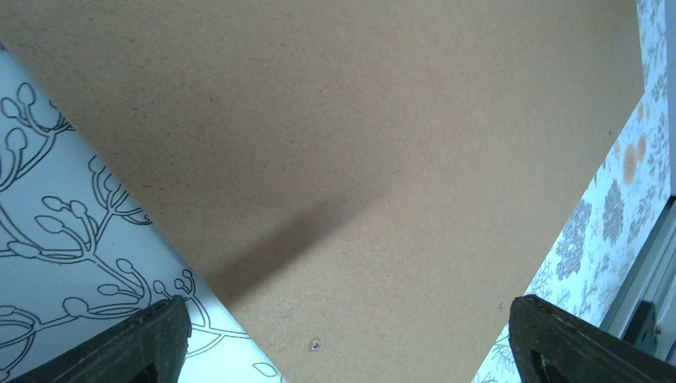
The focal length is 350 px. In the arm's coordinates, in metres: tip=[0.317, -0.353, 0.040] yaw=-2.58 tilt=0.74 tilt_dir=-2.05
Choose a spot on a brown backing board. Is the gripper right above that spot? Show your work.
Brown backing board: pixel (355, 145)
Going straight down, the gripper lands at: (293, 285)
Offset right in the picture ≈ 0.028 m
Offset up in the picture ≈ 0.048 m
Picture right, in the arm's axes = (cos(yaw), sin(yaw)) = (cos(-2.58), sin(-2.58)) = (-0.846, -0.533)
Picture up, in the arm's axes = (-sin(yaw), cos(yaw)) = (0.533, -0.846)
Move = offset right * picture right + offset up * picture up = 0.028 * (-0.846, -0.533) + 0.048 * (0.533, -0.846) = (0.002, -0.056) m
Goal = tip + move = (0.317, -0.353) + (0.002, -0.056) = (0.319, -0.409) m
Distance to move = sqrt(0.002^2 + (-0.056)^2) = 0.056 m
Lined up (within 0.02 m)? 0.056 >= 0.02, so no
